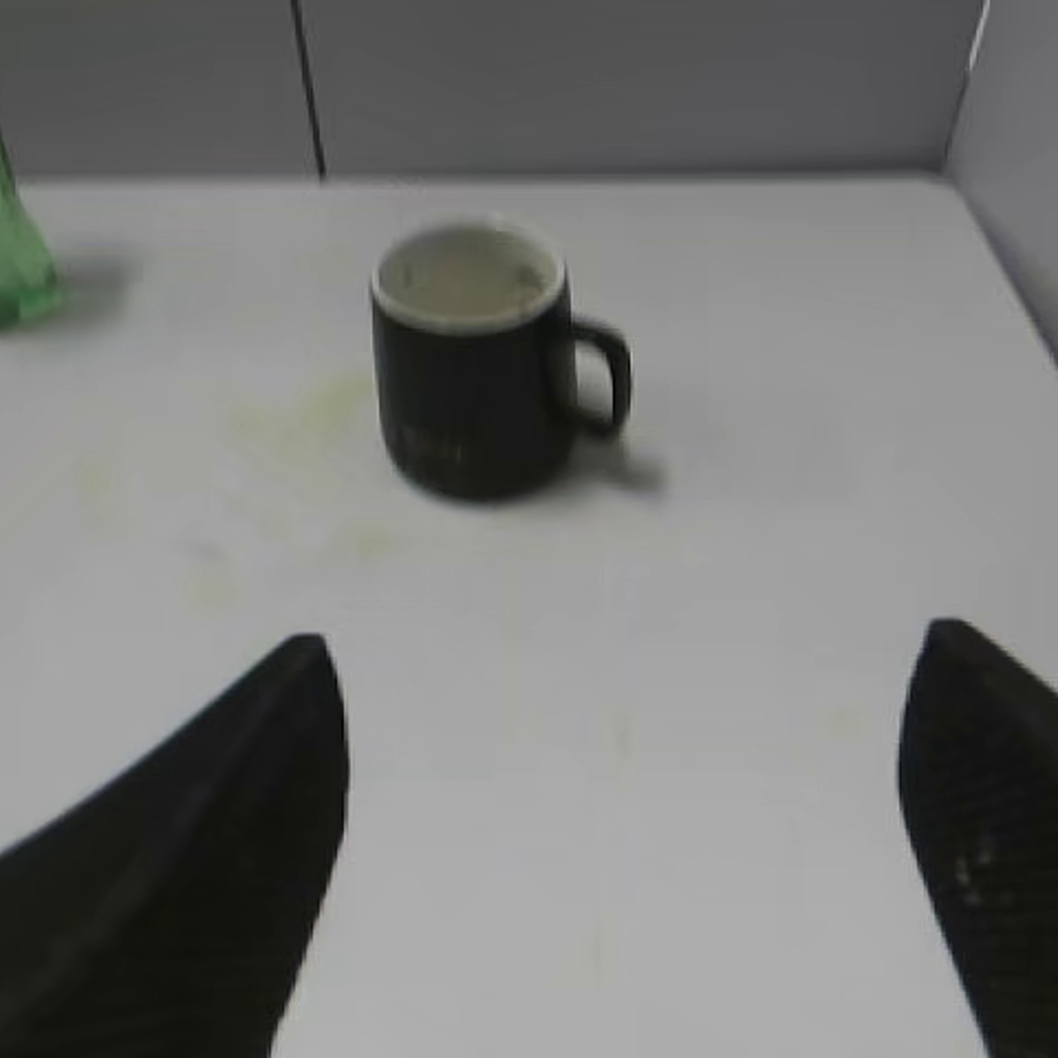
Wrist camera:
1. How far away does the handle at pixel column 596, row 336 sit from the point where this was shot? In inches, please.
roughly 17.4 inches
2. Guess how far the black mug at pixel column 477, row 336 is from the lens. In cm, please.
roughly 41.5 centimeters
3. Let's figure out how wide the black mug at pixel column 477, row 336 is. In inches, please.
roughly 4.0 inches
